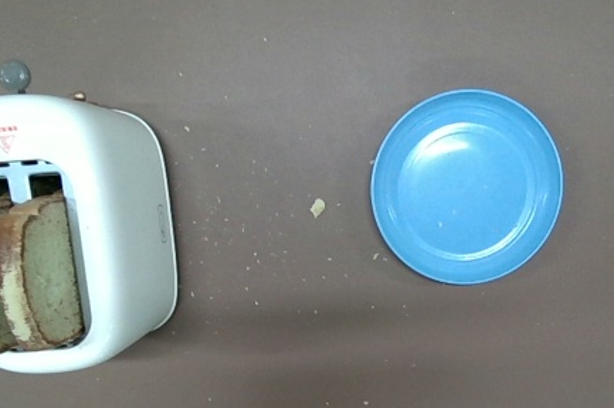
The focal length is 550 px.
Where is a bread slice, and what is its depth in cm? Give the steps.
Location: (31, 238)
Edge pixels: (25, 203), (47, 348)
Size in pixels = sqrt((47 - 25)^2 + (348 - 203)^2) = 147 px
Actual size ≈ 10.3 cm
Depth = focal length * actual size / size in pixels = 550 * 10.3 / 147 = 38.5 cm
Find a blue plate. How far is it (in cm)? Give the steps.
Location: (467, 182)
Edge pixels: (467, 89), (467, 284)
Size in pixels = 284 - 89 = 195 px
Actual size ≈ 20.0 cm
Depth = focal length * actual size / size in pixels = 550 * 20.0 / 195 = 56.4 cm
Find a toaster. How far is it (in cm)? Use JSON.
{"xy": [26, 146], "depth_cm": 41.5}
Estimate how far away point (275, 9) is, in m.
0.554
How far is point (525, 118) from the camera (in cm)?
55.7
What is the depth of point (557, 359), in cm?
62.1
